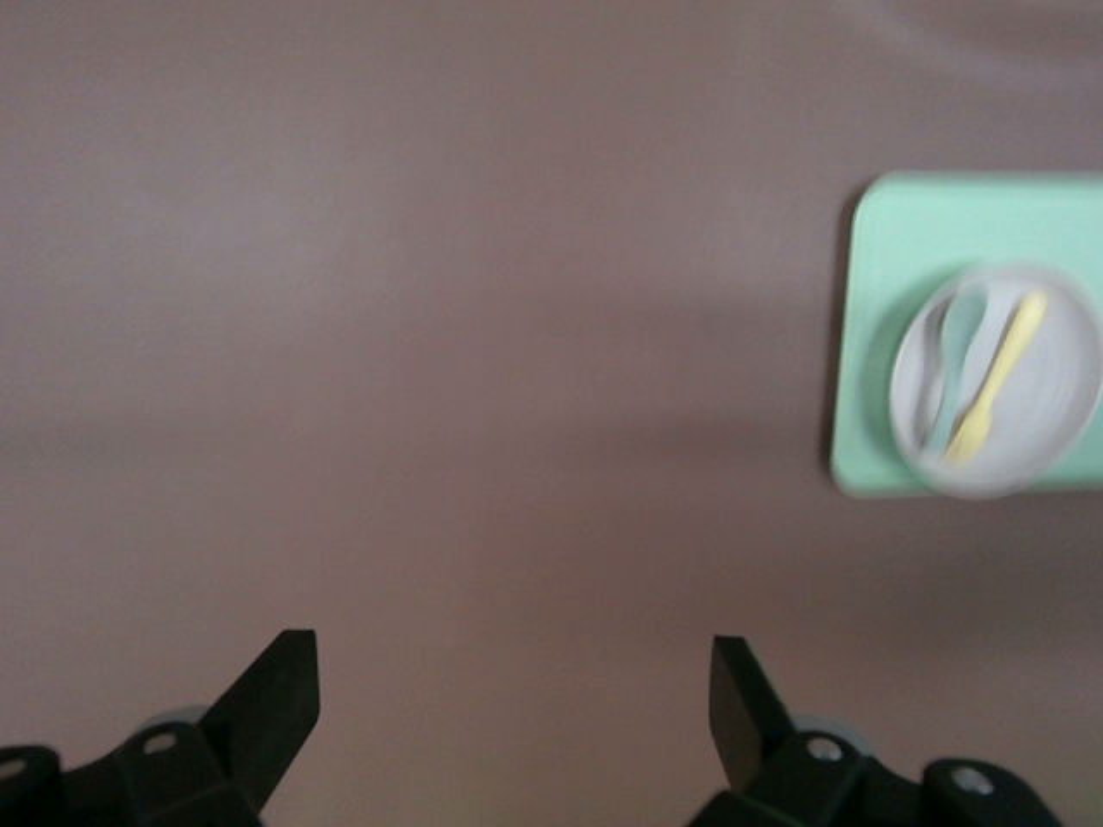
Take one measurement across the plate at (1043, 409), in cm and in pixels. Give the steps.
True span ~ 20.6 cm
Opposite edges: (996, 264), (996, 495)
Apparent span = 495 - 264 = 231 px
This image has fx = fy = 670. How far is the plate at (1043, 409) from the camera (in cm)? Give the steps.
Depth = focal length * true span / apparent span = 670 * 20.6 / 231 = 59.7 cm
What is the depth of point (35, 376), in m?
0.51
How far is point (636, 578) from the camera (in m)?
0.60
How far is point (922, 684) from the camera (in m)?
0.66
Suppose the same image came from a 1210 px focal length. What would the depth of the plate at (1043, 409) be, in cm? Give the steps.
Depth = focal length * true span / apparent span = 1210 * 20.6 / 231 = 107.9 cm
